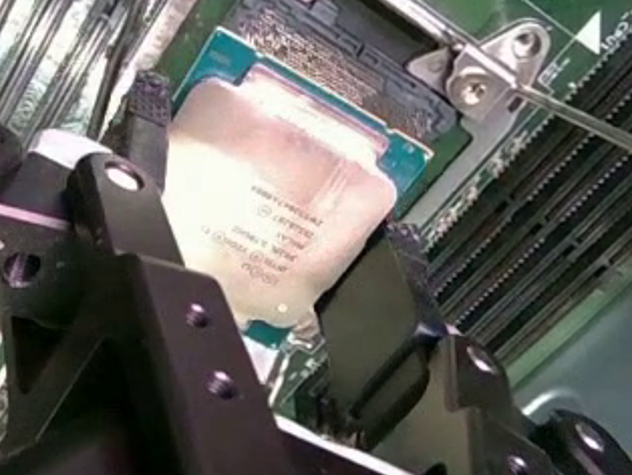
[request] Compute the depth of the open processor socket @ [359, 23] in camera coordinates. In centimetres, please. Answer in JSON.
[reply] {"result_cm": 16.4}
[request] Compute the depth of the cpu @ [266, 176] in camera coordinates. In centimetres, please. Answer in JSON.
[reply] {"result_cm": 14.1}
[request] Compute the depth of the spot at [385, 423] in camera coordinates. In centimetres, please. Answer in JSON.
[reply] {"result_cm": 12.5}
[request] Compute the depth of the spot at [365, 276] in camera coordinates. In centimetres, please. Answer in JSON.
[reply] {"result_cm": 14.9}
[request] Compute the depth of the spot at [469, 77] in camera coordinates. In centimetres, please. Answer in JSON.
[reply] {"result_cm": 16.7}
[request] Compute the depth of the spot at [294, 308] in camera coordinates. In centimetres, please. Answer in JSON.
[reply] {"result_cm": 15.7}
